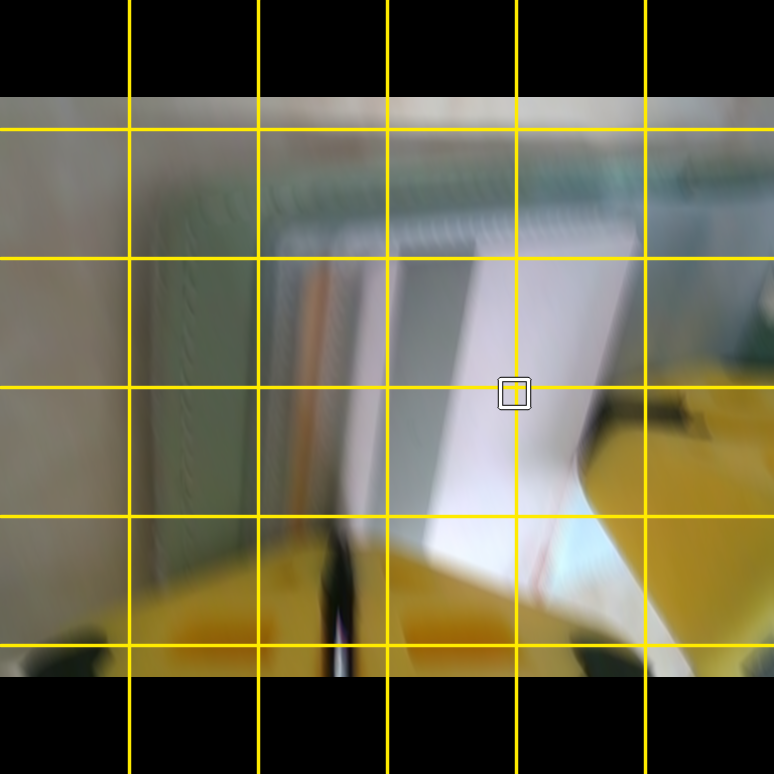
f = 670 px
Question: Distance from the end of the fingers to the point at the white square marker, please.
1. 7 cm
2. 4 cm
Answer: 2.

